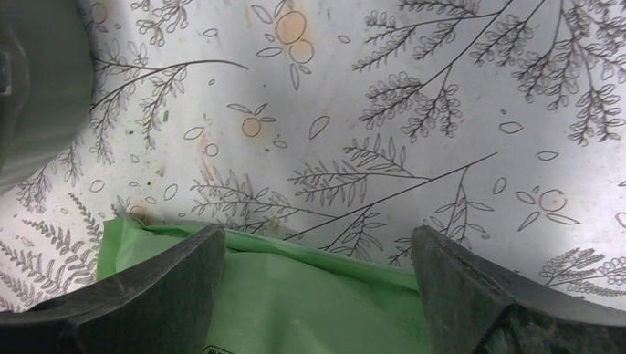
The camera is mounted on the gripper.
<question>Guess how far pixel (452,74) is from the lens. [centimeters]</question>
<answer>It's 13.5 cm away.</answer>
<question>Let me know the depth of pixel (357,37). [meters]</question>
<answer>Estimated at 0.143 m.</answer>
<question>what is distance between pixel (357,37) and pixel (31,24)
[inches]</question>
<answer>roughly 4.7 in</answer>
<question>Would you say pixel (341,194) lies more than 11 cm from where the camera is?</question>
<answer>Yes.</answer>
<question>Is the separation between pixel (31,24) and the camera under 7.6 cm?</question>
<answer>No.</answer>
